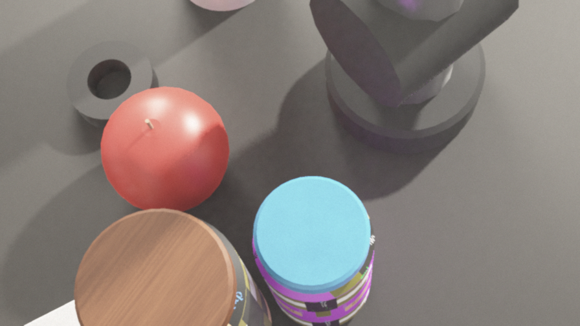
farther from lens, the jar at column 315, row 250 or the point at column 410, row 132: The point at column 410, row 132
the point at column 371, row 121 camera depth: 49.2 cm
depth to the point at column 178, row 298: 34.5 cm
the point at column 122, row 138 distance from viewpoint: 46.1 cm
